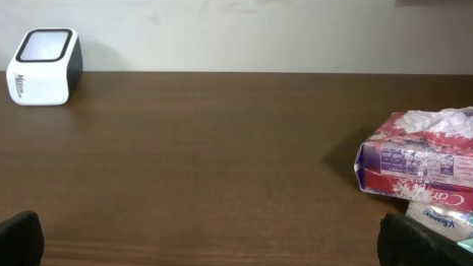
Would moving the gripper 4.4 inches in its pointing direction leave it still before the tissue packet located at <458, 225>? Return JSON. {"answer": true}
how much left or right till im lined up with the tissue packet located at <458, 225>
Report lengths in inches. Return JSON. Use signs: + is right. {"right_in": 8.5}
